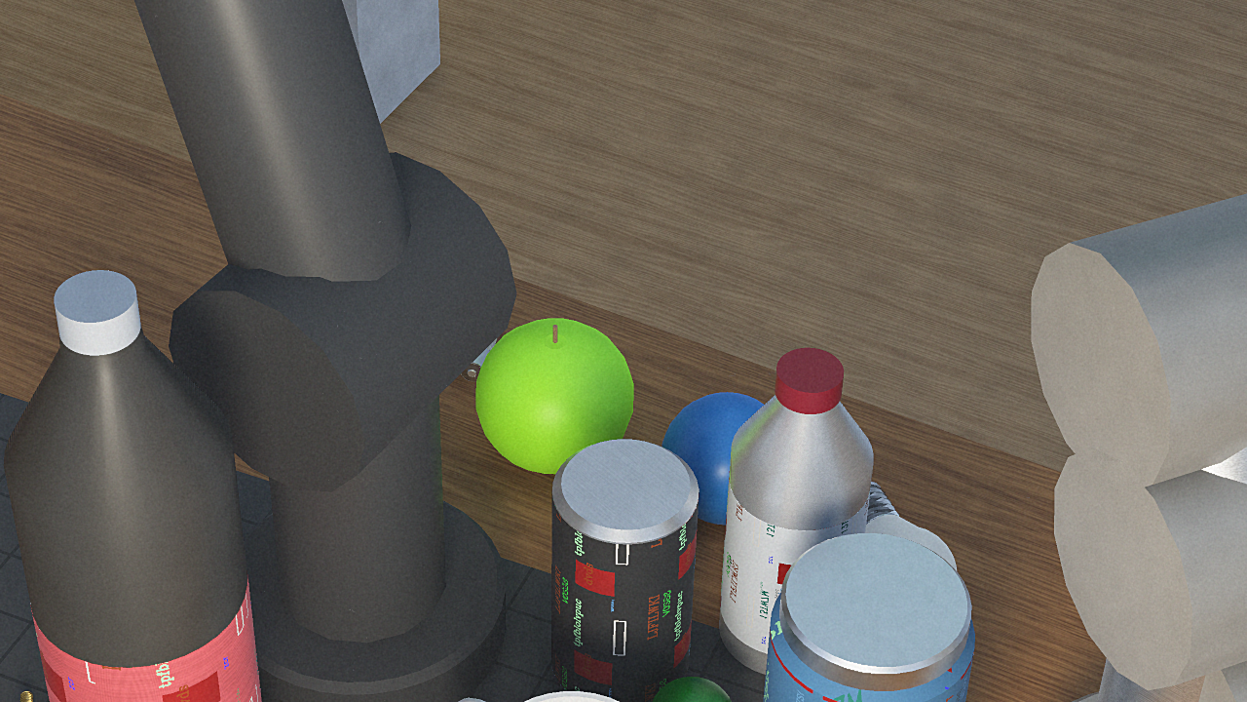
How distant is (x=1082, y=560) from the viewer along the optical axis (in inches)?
40.30

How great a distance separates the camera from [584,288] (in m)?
2.566

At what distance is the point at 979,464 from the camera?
1327 millimetres

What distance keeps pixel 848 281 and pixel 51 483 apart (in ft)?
5.554

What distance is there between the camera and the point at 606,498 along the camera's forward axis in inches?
44.44

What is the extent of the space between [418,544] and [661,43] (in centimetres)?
179.7

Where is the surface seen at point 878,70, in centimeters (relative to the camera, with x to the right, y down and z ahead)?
(28.8, -31.6, 286.1)

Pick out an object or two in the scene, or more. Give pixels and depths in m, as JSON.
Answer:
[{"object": "jar", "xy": [870, 625], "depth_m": 1.067}]

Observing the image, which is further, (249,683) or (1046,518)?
(1046,518)

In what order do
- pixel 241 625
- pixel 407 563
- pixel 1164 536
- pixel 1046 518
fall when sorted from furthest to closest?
pixel 1046 518 → pixel 407 563 → pixel 241 625 → pixel 1164 536

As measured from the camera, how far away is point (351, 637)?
117.6 cm

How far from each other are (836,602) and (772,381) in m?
0.309

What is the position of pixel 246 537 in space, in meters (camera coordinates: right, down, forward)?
(-0.182, 0.090, 1.227)

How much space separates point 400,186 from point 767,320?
57.81 inches

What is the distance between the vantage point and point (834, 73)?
285.5cm

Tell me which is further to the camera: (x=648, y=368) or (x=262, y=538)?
(x=648, y=368)

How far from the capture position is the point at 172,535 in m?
0.967

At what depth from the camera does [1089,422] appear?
0.989 m
